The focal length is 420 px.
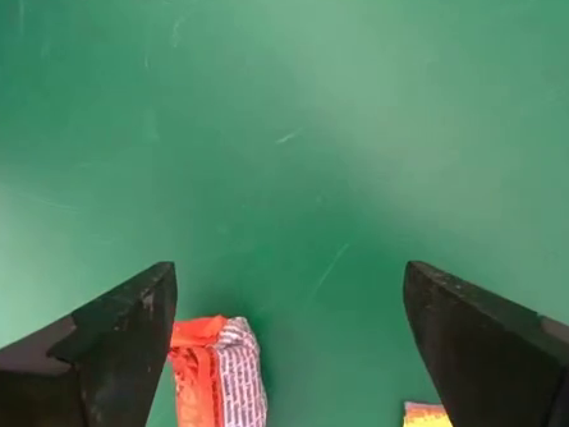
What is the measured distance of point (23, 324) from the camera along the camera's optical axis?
16.0cm

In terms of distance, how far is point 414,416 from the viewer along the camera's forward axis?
0.144 m

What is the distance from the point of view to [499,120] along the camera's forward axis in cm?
13.9

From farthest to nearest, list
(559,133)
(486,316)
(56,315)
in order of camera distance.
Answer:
(56,315) > (559,133) > (486,316)

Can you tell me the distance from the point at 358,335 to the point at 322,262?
28mm

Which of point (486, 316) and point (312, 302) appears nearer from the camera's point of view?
point (486, 316)

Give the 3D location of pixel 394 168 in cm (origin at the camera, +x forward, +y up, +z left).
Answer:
(14.3, 1.5, -3.7)

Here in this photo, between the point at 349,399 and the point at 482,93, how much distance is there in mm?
112

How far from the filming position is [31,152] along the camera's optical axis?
0.156 metres

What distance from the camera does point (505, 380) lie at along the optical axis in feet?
0.239

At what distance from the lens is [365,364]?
14.6 cm

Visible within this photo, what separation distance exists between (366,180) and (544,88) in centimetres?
6.2

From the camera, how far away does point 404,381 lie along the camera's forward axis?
5.70 inches

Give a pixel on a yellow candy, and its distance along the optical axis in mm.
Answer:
(431, 423), 143 mm

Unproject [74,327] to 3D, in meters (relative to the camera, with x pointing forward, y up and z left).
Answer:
(0.067, -0.019, 0.035)

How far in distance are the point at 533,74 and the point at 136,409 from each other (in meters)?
0.148

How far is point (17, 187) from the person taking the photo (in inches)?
6.21

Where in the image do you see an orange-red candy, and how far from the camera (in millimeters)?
[212,380], 127 millimeters
